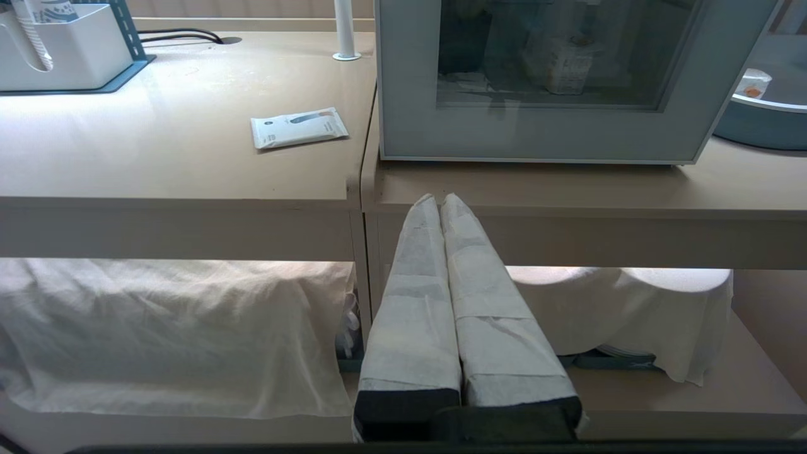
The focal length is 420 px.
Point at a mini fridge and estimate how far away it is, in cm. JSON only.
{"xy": [525, 81], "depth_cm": 43.3}
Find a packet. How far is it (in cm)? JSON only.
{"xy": [309, 127], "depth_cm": 56.9}
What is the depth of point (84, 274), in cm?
78.9
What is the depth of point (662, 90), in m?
0.44
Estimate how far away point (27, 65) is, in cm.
65.1
